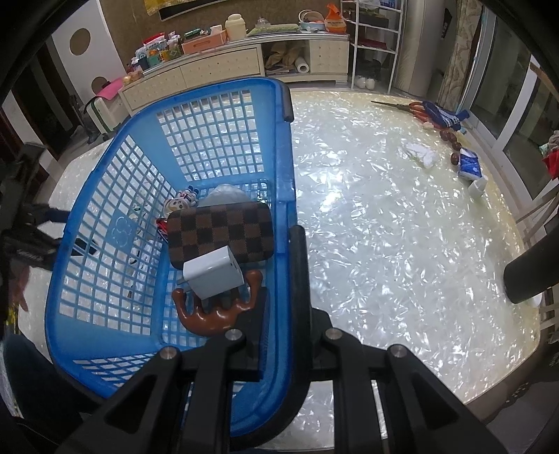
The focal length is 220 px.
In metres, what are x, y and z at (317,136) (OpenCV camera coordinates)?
(0.058, -0.168, 0.322)

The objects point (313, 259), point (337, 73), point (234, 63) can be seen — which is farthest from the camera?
point (337, 73)

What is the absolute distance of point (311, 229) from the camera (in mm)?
246

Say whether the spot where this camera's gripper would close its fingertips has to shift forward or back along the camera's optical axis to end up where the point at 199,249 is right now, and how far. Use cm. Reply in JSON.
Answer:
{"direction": "forward", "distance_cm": 5.8}

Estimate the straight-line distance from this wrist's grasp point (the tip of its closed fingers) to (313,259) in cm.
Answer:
10.7

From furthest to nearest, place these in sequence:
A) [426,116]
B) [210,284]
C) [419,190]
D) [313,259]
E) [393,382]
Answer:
1. [426,116]
2. [419,190]
3. [313,259]
4. [210,284]
5. [393,382]

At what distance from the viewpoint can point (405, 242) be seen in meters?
0.23

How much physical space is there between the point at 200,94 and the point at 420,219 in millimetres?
304

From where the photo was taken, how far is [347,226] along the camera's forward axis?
0.801 feet

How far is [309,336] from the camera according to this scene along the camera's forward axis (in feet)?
0.23

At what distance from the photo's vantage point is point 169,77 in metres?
1.07

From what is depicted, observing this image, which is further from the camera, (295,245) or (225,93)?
(225,93)

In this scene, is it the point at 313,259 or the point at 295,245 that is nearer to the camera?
the point at 295,245

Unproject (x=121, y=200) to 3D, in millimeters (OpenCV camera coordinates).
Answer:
(-155, -36, 163)

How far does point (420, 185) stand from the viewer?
26.5cm

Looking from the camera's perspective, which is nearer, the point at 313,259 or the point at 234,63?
the point at 313,259

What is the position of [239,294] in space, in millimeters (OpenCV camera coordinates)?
(-40, 53, 196)

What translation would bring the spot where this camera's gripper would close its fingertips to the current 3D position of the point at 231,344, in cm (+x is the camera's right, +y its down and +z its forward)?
(-1.9, 0.2, -5.9)

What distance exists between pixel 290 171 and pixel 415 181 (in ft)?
0.85

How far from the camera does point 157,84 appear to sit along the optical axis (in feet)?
3.58

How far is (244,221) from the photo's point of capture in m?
0.20

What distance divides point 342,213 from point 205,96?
20.8cm

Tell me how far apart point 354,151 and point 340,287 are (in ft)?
0.70

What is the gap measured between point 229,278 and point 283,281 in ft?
0.34

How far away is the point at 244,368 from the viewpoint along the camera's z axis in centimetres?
6.2

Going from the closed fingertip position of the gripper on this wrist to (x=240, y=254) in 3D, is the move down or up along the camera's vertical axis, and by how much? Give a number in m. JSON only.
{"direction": "up", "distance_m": 0.022}

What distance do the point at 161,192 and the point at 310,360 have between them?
24.4 centimetres
